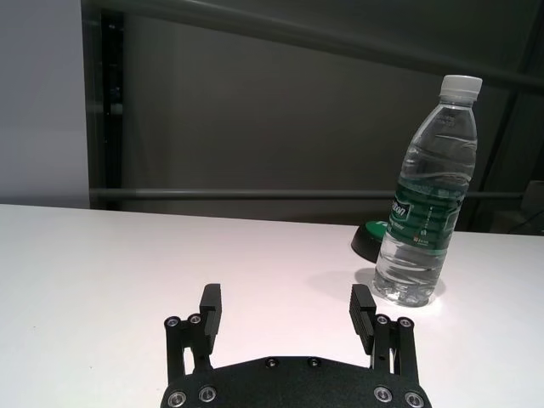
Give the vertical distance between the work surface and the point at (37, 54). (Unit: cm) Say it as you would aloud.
eighteen centimetres

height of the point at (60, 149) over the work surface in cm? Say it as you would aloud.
seven centimetres

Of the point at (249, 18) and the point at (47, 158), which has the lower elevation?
the point at (47, 158)

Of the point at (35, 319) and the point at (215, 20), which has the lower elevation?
the point at (35, 319)

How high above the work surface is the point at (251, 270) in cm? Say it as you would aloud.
zero centimetres

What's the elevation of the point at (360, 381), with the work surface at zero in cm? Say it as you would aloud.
ten centimetres

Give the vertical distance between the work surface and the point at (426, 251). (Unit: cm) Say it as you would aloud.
six centimetres

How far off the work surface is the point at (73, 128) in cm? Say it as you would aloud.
ten centimetres

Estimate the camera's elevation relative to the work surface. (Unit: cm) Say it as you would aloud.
eighteen centimetres

